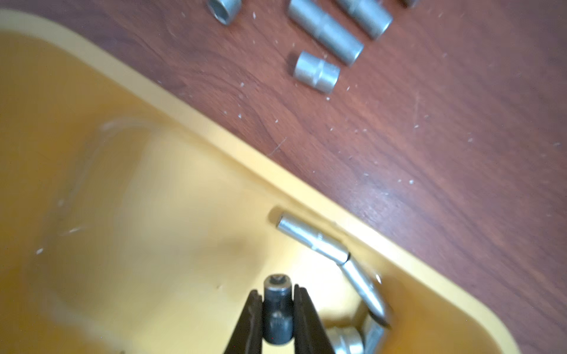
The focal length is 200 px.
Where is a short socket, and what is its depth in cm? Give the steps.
Position in the image: (316, 73)
Edges: (296, 63), (336, 82)
Size in pixels = √((336 - 296)² + (82 - 63)²) = 44 px
Physical size ≈ 2.4 cm
Distance from the camera = focal length × physical size / size in pixels = 200 × 2.4 / 44 = 10.9 cm
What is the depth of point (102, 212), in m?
0.122
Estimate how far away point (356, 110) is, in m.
0.120
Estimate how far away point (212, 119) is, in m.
0.119
